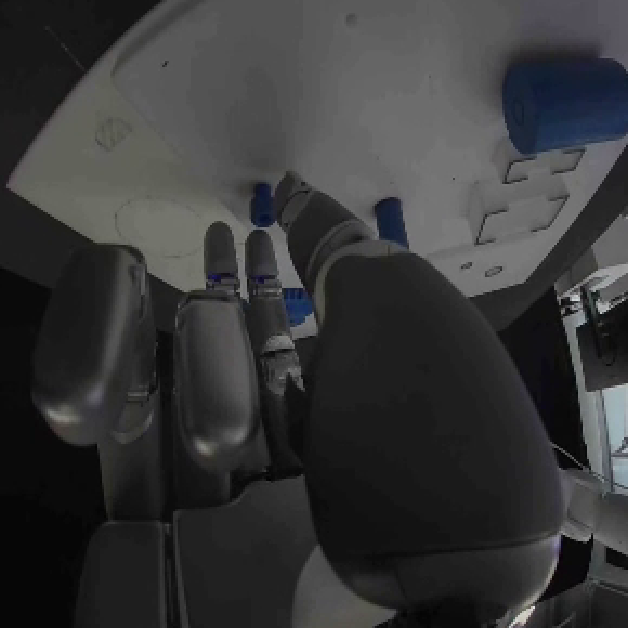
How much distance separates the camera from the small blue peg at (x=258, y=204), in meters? 0.132
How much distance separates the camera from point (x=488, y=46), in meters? 0.086
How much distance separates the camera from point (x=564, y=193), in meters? 0.144
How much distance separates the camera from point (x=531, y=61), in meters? 0.088
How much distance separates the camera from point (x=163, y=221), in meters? 0.165
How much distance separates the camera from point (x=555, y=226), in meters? 0.219
